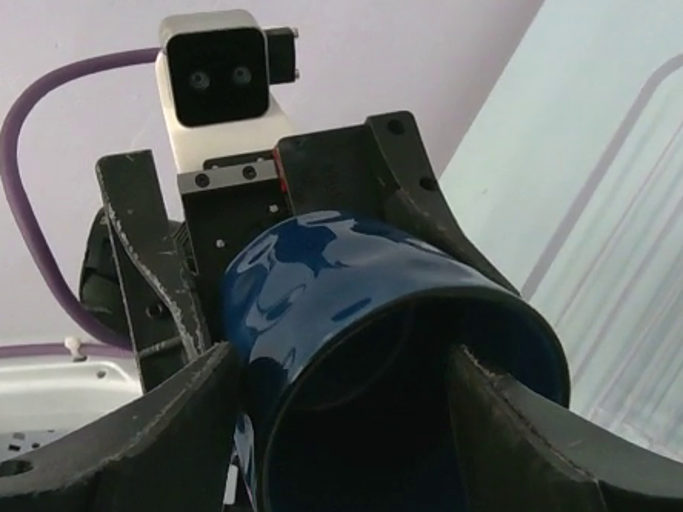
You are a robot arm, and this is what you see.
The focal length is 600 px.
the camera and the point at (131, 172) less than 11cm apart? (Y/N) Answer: N
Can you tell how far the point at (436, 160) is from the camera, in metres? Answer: about 0.832m
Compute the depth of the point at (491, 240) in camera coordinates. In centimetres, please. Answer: about 61.9cm
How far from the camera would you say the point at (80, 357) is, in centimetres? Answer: about 37.4cm
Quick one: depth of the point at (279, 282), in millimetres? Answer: about 162mm
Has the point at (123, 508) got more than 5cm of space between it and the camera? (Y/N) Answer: Y
